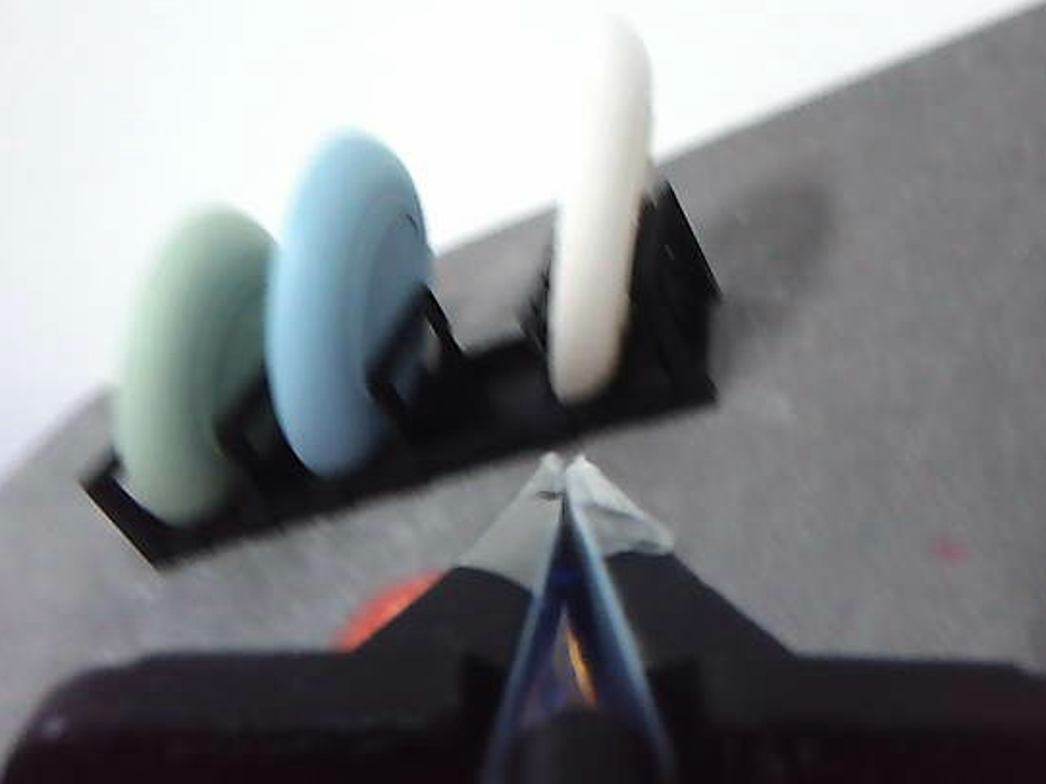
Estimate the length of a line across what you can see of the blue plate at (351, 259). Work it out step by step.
Real size ≈ 17.6 cm
Opposite edges: (297, 456), (385, 148)
Size in pixels = √((385 − 297)² + (456 − 148)²) = 320 px
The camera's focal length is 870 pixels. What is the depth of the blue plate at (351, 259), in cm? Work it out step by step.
Depth = focal length × real size / size in pixels = 870 × 17.6 / 320 = 47.9 cm
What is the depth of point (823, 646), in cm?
29.6
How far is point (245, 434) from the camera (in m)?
0.54
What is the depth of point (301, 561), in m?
0.50
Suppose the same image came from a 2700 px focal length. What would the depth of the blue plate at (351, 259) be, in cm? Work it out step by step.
Depth = focal length × real size / size in pixels = 2700 × 17.6 / 320 = 148.5 cm
